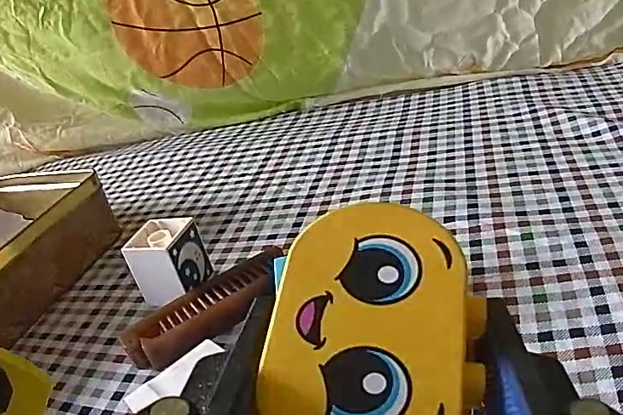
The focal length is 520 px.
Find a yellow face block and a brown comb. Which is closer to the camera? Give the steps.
Yellow face block: at (362, 394), depth ≈ 8.7 cm
Brown comb: at (210, 309), depth ≈ 23.9 cm
Comparison: 8.7 < 23.9
Closer to the camera: yellow face block
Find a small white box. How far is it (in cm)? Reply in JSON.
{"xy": [168, 259], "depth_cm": 24.5}
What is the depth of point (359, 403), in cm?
8.6
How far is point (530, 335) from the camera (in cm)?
20.4
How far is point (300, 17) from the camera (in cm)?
46.4
